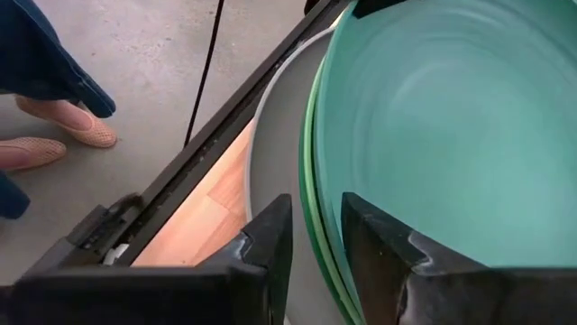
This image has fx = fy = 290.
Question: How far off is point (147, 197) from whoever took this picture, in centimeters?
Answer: 15.9

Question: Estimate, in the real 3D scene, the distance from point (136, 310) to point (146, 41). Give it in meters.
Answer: 1.144

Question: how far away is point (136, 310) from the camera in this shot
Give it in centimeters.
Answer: 3.4

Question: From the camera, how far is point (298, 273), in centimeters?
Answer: 15.9

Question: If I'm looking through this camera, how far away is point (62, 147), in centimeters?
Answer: 77.9

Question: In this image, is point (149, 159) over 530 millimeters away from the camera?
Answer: Yes.

